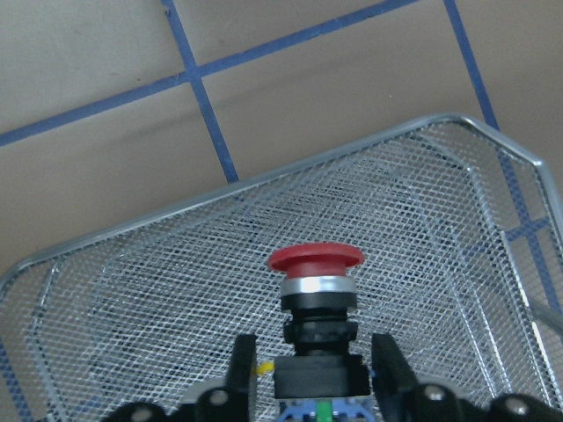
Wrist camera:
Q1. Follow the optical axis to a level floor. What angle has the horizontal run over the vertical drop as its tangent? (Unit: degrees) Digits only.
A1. 3

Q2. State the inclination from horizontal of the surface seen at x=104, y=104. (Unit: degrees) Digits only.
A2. 0

